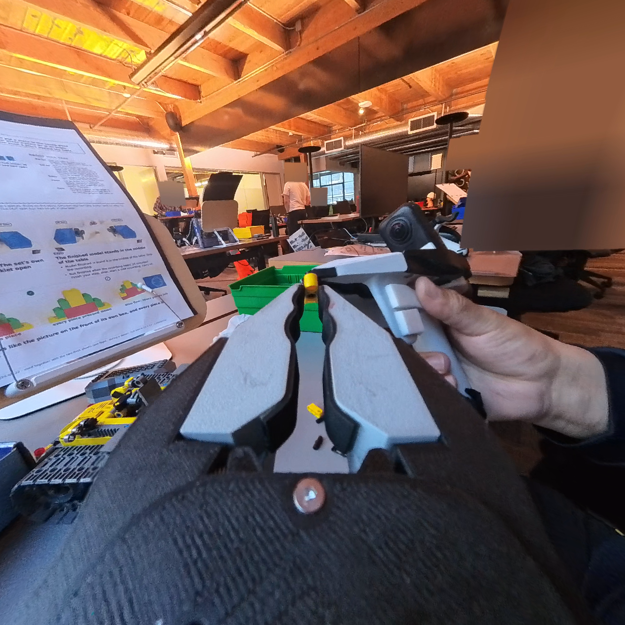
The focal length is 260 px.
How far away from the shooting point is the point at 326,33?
135.74 inches

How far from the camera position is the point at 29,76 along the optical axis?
412.2 cm

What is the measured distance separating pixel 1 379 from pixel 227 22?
514.8 cm

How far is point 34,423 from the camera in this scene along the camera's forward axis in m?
0.349

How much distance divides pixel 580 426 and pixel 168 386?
261 mm

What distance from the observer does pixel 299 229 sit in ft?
11.886

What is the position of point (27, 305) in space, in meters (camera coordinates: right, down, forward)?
(-0.364, -0.009, 0.335)

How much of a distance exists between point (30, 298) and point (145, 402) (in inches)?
9.44

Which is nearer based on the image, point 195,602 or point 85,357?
point 195,602

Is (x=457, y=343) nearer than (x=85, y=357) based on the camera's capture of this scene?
Yes

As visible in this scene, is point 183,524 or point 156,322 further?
point 156,322

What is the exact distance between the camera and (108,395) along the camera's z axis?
1.148 ft

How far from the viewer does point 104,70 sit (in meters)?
4.136

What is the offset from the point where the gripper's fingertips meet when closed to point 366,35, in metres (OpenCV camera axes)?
(0.702, -3.596, 3.264)

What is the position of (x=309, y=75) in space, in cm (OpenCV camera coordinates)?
(-5.2, -364.2, 402.2)

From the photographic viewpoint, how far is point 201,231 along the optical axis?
6.704ft

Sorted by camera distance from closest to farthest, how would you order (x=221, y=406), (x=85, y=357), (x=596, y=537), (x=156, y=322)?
(x=221, y=406) → (x=596, y=537) → (x=85, y=357) → (x=156, y=322)

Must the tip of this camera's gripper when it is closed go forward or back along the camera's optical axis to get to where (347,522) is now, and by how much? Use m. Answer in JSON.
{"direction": "back", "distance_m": 0.106}

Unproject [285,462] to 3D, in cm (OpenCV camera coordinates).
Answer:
(-2.7, 15.0, 26.3)

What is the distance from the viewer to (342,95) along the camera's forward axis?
12.974 ft

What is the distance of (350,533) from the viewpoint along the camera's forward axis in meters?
0.045

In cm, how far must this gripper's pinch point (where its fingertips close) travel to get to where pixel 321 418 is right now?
21.4

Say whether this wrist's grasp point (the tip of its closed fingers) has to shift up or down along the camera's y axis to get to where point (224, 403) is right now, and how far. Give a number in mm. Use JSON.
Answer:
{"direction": "down", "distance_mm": 40}

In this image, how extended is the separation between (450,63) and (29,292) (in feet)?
21.404

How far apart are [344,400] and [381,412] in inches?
0.40

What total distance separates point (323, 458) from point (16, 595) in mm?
236

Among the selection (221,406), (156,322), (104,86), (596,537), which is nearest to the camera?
(221,406)
